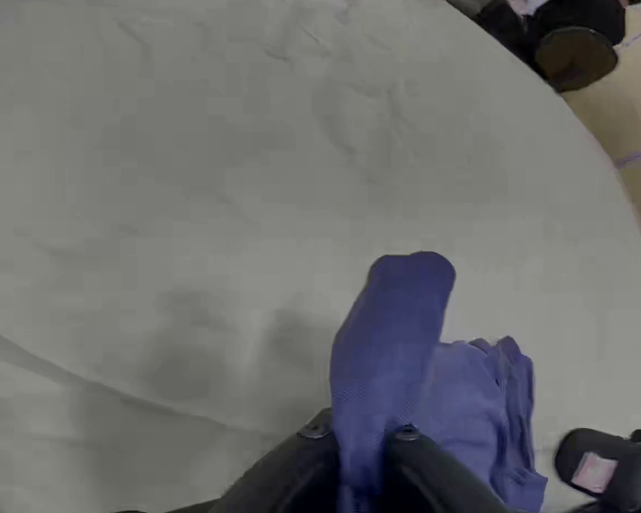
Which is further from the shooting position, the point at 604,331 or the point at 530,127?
the point at 530,127

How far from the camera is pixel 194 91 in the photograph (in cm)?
24.5

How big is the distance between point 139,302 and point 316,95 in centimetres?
24.7

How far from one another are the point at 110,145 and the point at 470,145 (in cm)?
40.3

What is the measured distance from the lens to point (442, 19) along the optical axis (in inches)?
22.46

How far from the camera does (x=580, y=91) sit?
1.558m

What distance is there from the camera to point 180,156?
22.2cm

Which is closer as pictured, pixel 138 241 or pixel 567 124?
pixel 138 241

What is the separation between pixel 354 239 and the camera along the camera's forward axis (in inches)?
9.84

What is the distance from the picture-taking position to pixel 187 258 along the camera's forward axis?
0.658 ft

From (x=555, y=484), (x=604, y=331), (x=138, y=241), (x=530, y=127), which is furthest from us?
(x=530, y=127)

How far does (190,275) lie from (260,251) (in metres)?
0.052

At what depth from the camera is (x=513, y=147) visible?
1.412ft

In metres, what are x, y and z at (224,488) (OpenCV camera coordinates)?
(-0.066, 0.142, 0.156)

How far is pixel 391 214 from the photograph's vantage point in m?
0.273

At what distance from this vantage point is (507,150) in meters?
0.415

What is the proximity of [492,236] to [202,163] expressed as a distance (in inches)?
12.00

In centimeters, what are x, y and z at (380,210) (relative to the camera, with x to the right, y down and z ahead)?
(5.2, -4.1, 27.1)

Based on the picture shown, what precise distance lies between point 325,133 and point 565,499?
49.7 cm

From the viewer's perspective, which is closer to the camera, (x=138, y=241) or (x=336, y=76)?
(x=138, y=241)

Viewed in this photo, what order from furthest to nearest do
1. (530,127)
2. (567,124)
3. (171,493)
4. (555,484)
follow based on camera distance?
1. (567,124)
2. (530,127)
3. (555,484)
4. (171,493)

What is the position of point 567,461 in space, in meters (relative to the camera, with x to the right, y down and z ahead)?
(0.276, 0.237, 0.228)
